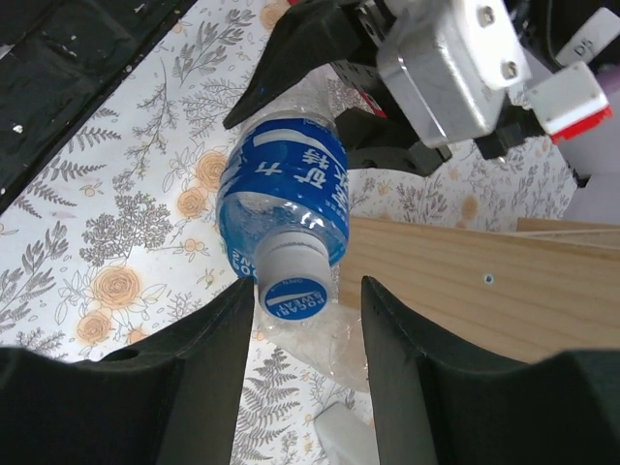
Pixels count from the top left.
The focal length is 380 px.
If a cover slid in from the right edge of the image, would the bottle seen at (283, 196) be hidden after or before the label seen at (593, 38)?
After.
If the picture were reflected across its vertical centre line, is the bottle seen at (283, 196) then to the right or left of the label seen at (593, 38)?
Right.
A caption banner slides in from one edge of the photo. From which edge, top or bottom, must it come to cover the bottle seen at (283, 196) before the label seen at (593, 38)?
Bottom.
